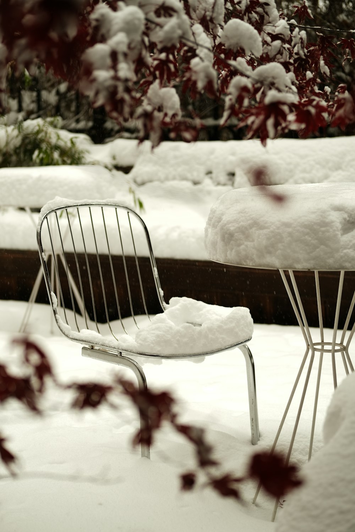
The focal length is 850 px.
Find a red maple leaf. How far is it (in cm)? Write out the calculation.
Pixel: (274, 473)
Endpoints: (251, 458), (295, 487)
Apparent size = √((295 − 251)² + (487 − 458)²) = 53 px
True size ≈ 6.2 cm
Depth = focal length × true size / apparent size = 850 × 6.2 / 53 = 99.4 cm
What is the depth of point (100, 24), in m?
1.014
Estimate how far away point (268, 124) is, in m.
1.117
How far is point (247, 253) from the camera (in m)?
1.362
